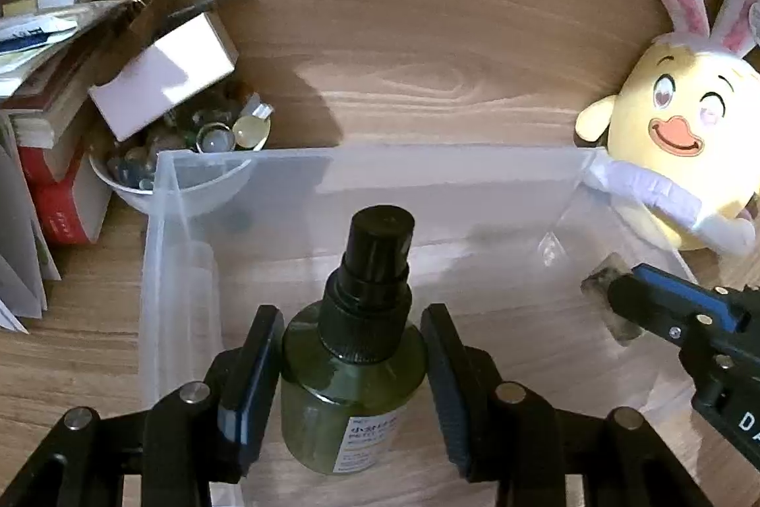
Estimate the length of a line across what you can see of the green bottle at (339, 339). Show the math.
True size ≈ 3.7 cm
Edge pixels: (283, 339), (421, 339)
Apparent size = 421 - 283 = 138 px
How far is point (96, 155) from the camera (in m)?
0.19
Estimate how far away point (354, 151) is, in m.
0.19
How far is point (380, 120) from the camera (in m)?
0.31
